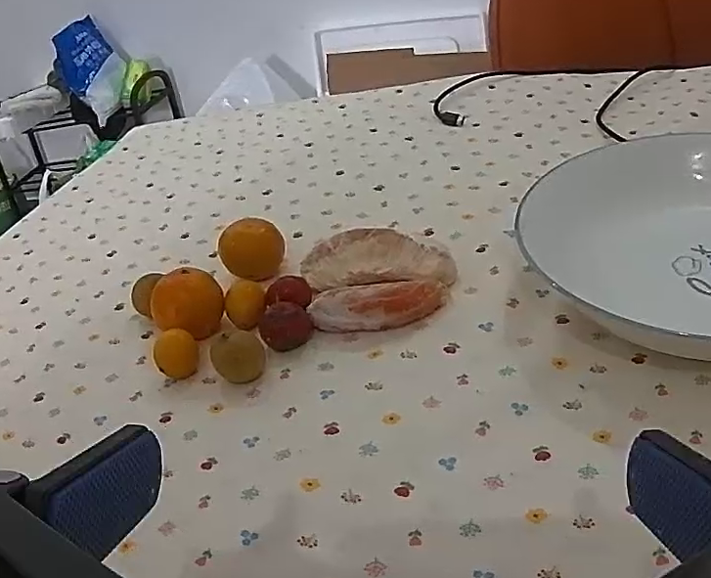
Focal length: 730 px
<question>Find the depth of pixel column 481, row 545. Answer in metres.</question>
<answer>0.252 m.</answer>
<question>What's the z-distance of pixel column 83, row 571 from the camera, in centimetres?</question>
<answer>6.9 cm.</answer>
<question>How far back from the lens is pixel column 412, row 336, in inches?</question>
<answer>14.2 in.</answer>
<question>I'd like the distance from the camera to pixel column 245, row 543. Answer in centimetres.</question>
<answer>26.8 cm.</answer>
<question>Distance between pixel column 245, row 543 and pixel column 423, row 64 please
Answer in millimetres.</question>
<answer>1697 mm.</answer>
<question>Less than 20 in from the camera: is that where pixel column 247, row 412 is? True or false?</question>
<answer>True.</answer>
